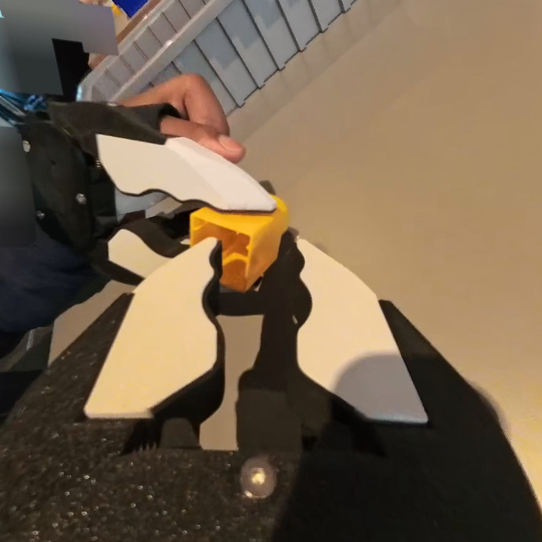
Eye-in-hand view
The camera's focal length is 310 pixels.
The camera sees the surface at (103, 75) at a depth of 49 cm.
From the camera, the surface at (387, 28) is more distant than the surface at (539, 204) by 14 cm.
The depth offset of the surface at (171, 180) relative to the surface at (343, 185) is -9 cm.
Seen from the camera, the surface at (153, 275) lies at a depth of 10 cm.
